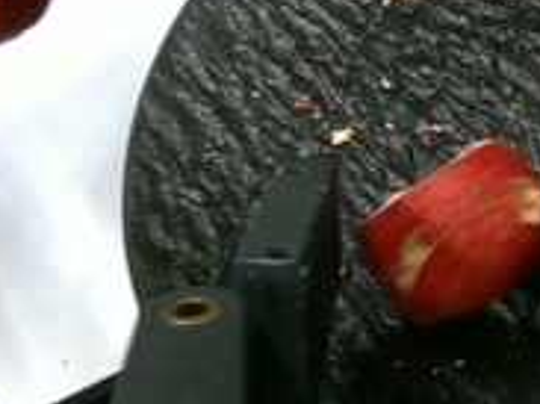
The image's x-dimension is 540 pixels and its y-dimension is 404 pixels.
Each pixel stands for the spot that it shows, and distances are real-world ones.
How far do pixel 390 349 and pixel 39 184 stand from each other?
0.151m

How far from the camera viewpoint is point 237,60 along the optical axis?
174mm

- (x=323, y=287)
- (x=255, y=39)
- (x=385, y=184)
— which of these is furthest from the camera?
(x=255, y=39)

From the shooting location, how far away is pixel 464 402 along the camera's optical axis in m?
0.097

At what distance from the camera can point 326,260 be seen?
8.5cm

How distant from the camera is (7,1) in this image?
101 mm

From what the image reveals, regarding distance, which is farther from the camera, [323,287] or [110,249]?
[110,249]

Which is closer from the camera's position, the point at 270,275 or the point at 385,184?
the point at 270,275

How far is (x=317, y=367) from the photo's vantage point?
0.257 ft

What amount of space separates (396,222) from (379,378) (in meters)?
0.031

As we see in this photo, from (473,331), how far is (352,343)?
22 millimetres

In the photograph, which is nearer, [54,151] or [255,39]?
[255,39]

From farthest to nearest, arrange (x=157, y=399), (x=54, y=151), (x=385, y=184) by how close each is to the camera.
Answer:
(x=54, y=151) → (x=385, y=184) → (x=157, y=399)

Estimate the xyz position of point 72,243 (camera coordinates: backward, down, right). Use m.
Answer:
(-0.199, 0.011, -0.055)

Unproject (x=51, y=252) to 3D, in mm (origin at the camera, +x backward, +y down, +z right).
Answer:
(-201, 14, -61)

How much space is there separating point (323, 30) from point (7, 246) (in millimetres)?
118

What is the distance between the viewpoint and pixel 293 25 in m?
0.173

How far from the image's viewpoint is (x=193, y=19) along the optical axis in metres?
0.185

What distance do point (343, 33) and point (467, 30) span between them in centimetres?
3.4

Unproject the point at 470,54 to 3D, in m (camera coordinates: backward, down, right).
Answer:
(-0.142, -0.034, 0.046)

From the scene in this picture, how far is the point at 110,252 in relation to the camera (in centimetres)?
18.8

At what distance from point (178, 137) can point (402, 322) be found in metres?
0.078

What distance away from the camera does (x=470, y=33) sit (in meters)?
0.145
